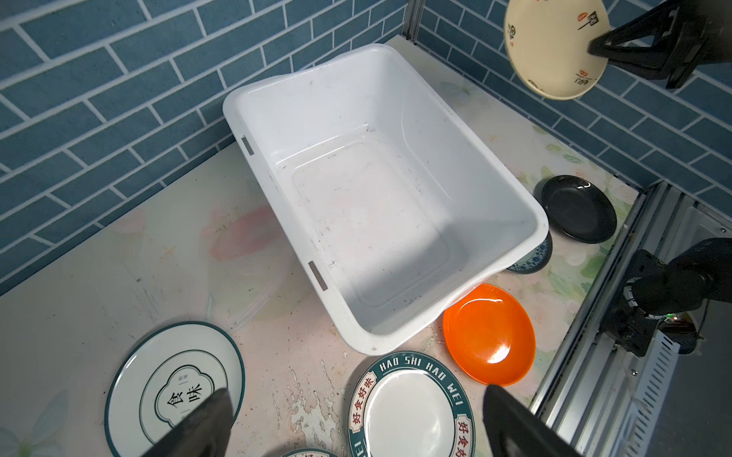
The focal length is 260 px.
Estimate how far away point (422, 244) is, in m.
0.478
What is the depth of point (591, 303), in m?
0.467
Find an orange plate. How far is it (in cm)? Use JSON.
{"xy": [486, 324], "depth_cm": 43.2}
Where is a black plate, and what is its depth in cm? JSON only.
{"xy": [580, 211], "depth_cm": 53.2}
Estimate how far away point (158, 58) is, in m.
0.374
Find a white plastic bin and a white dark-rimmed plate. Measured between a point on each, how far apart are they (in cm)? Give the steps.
White plastic bin: at (405, 213), depth ≈ 49.9 cm
White dark-rimmed plate: at (410, 413), depth ≈ 37.6 cm
Offset across the image ≈ 29.0 cm
Depth offset = 49.9 - 37.6 = 12.3 cm
Straight-line distance = sqrt(offset across the image^2 + depth offset^2) = sqrt(29.0^2 + 12.3^2) = 31.5 cm
